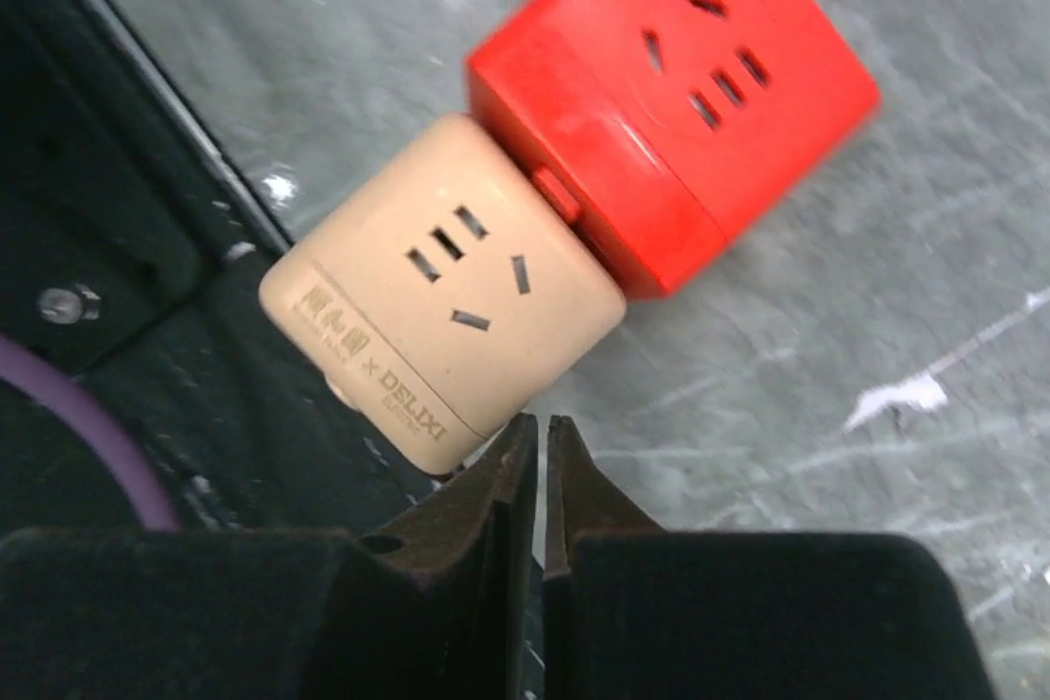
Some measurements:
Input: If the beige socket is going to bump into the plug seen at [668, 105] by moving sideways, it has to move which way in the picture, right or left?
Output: right
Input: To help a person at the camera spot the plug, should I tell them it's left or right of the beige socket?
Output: right
